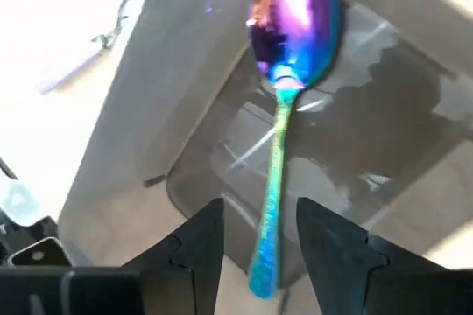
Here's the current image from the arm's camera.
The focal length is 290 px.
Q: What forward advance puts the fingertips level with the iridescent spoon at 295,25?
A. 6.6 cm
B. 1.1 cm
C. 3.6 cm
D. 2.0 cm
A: C
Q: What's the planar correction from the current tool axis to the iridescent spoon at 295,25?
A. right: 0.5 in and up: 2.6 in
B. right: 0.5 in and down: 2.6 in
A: A
